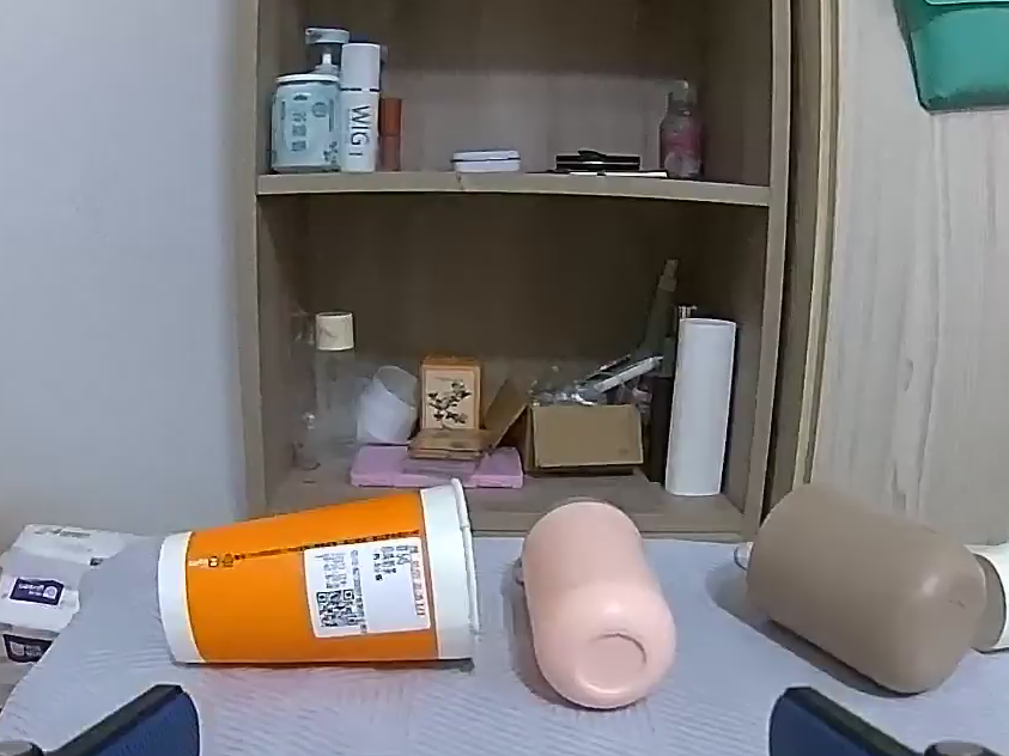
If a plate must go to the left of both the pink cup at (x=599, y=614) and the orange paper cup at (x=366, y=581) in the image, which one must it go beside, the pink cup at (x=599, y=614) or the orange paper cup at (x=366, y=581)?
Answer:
The orange paper cup
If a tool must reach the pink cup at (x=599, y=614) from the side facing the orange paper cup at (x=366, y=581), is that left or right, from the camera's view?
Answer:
Left
